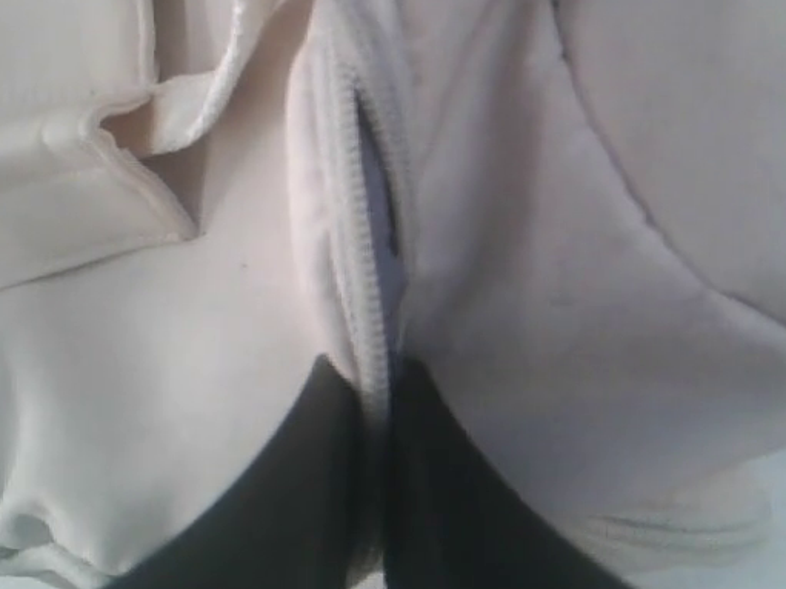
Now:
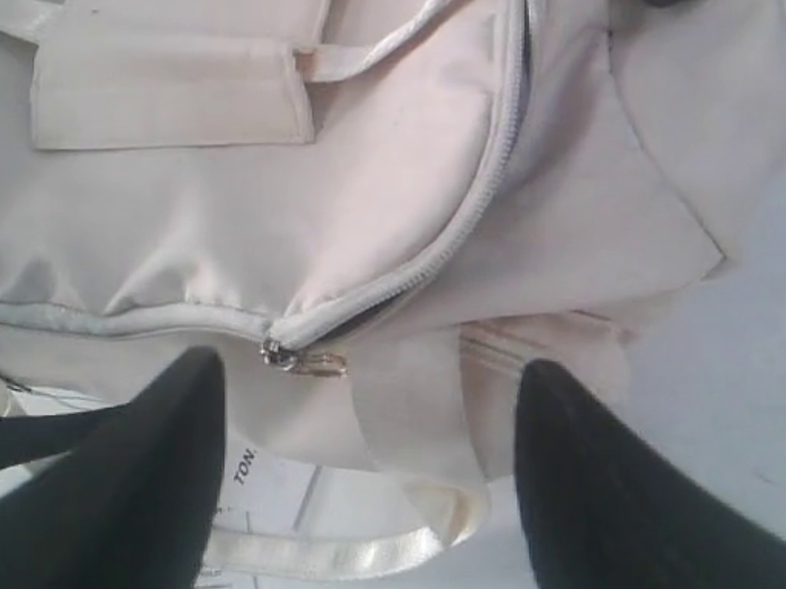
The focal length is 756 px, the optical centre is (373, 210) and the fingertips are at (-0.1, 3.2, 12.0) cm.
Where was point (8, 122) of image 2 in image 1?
out of view
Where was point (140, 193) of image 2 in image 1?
out of view
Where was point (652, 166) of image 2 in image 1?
[672, 257]
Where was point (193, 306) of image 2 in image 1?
[61, 555]
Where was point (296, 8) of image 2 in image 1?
[107, 32]
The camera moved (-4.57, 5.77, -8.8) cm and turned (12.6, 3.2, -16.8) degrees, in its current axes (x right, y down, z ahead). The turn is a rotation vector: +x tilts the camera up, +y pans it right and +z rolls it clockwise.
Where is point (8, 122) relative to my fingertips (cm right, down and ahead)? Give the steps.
In image 1: out of view, so can't triangulate
Depth by eye ≈ 31.6 cm
Right of the camera ≈ -15.1 cm
Down from the camera ≈ -3.6 cm
From the fingertips = (right, down, depth) - fingertips = (-15.1, -3.6, 31.6) - (-0.1, 3.2, 12.0) = (-15.0, -6.8, 19.6) cm
If I closed now, would that point be between the fingertips? no
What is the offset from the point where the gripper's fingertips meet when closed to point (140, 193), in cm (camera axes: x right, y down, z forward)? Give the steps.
In image 1: out of view, so can't triangulate
Depth by eye ≈ 27.8 cm
Right of the camera = (x - centre x) · depth / focal length = (140 - 373) · 27.8 / 756 = -8.6 cm
Down from the camera = (y - centre y) · depth / focal length = (193 - 210) · 27.8 / 756 = -0.6 cm
From the fingertips = (right, down, depth) - fingertips = (-8.6, -0.6, 27.8) - (-0.1, 3.2, 12.0) = (-8.5, -3.8, 15.8) cm
If I closed now, would that point be between the fingertips? no
